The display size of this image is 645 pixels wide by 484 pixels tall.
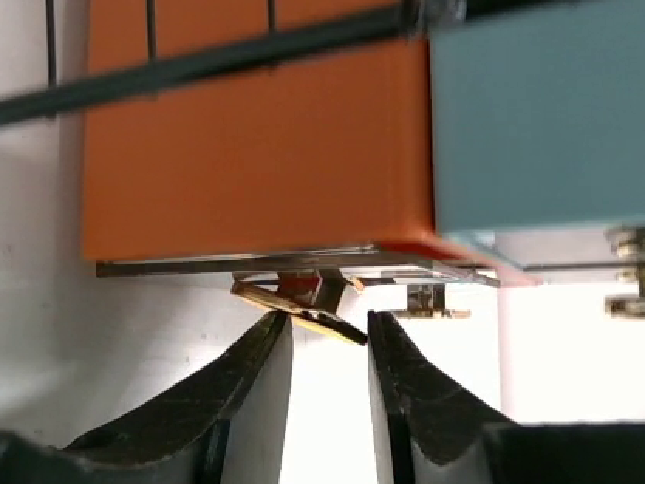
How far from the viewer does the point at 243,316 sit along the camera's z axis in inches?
7.13

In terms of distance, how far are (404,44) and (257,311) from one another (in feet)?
0.369

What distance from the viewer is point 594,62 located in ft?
0.267

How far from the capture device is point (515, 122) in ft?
0.280

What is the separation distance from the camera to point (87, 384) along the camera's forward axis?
0.417ft

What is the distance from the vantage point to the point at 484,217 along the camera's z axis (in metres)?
0.086

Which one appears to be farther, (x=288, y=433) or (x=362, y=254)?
(x=288, y=433)

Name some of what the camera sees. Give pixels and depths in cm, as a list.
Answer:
- small gold drawer handle [313, 314]: 13.8 cm
- orange side panel [251, 139]: 10.5 cm

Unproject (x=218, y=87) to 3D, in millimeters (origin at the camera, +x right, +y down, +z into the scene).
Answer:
(-18, -28, 110)

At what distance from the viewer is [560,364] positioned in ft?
1.724

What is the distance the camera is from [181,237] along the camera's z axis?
0.110 m

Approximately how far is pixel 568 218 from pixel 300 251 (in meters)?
0.044

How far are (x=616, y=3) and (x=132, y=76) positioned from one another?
0.064m

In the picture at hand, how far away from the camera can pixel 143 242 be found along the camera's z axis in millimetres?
114

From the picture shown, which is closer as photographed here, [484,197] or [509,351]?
[484,197]

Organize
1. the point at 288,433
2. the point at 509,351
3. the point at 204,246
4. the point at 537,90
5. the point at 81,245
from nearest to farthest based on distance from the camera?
the point at 537,90
the point at 204,246
the point at 81,245
the point at 288,433
the point at 509,351

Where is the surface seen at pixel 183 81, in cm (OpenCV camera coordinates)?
(-1.4, -1.6, 6.2)
